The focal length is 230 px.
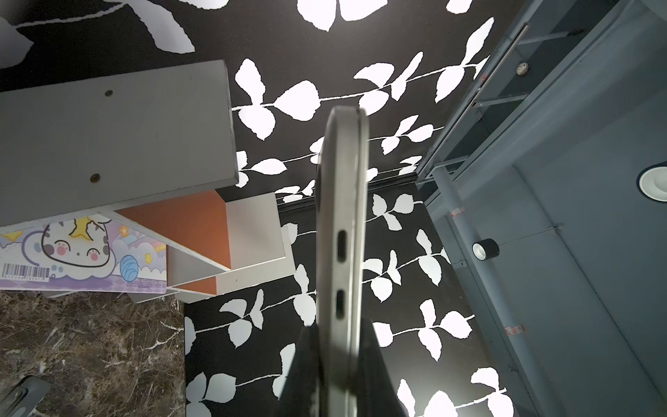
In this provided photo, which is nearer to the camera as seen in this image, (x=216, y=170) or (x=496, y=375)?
(x=216, y=170)

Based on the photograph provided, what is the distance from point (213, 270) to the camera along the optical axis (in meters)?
0.48

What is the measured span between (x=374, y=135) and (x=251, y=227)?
430mm

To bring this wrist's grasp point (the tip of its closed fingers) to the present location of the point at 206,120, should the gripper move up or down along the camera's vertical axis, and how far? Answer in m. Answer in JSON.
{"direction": "up", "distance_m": 0.126}

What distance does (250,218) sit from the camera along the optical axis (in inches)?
20.78

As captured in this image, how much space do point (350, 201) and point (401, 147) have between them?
0.80 metres

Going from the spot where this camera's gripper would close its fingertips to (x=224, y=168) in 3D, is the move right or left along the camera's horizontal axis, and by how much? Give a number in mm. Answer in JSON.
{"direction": "left", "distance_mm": 93}

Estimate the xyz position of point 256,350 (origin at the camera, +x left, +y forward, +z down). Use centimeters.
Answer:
(23.1, 76.4, 45.3)

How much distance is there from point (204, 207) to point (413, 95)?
0.54m

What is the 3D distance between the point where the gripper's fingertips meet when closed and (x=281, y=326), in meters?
0.79

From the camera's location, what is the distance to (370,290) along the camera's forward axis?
2.754ft

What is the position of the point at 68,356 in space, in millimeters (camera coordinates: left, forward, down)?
(418, 376, 233)

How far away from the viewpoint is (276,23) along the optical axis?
1.223 ft

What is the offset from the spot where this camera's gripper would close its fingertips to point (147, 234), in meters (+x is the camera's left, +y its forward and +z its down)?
(0.197, 0.160, -0.018)

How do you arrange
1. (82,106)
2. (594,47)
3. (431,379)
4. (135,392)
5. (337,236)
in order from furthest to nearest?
(594,47) > (431,379) > (135,392) > (82,106) > (337,236)

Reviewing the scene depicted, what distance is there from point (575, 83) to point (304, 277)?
227.9 cm

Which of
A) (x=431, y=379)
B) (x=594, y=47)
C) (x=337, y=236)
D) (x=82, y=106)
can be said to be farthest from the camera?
(x=594, y=47)

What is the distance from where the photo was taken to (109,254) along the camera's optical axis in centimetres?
34.1

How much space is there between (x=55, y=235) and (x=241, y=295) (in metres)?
0.62

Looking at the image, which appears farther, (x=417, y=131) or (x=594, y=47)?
(x=594, y=47)

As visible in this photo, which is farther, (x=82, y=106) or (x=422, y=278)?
(x=422, y=278)

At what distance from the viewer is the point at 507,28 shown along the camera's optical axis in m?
0.50

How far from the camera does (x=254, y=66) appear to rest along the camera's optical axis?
42.4cm

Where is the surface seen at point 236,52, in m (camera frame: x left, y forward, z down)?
(0.154, 0.396, -0.237)

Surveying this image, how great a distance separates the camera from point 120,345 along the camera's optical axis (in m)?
0.48

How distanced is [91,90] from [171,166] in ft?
0.43

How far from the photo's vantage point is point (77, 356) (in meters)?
0.39
